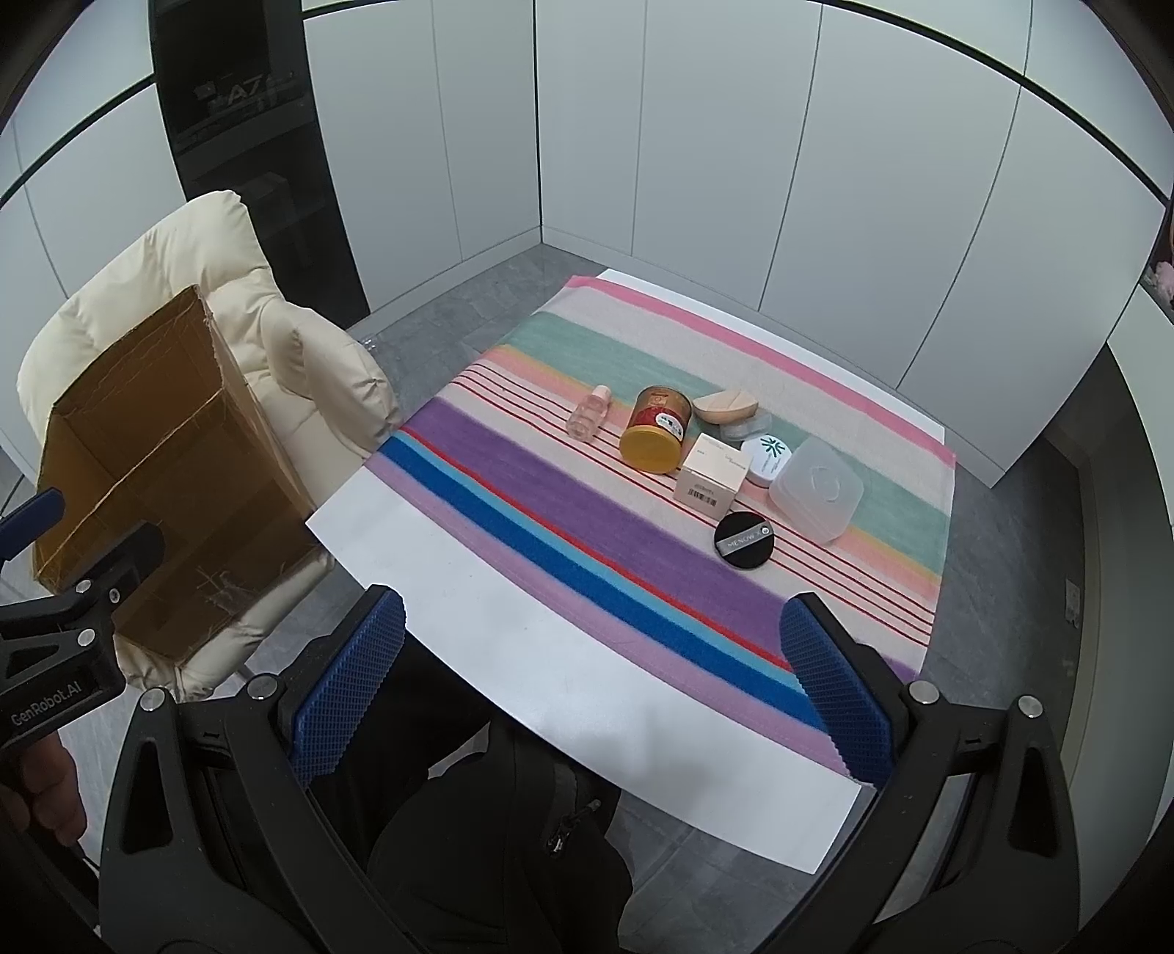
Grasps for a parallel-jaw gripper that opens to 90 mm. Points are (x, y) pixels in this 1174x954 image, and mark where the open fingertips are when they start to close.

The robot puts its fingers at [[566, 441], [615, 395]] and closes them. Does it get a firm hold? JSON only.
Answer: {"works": true}

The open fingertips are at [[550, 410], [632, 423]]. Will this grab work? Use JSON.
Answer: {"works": false, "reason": "blocked"}

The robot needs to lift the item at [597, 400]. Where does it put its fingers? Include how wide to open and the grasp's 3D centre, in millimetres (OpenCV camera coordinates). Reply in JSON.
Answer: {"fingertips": [[561, 440], [618, 395]], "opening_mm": 85, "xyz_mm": [2, -46, 454]}

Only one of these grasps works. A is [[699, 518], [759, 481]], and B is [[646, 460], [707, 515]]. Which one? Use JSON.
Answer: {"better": "A", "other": "slips"}

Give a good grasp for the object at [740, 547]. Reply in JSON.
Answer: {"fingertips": [[697, 517], [759, 481]]}

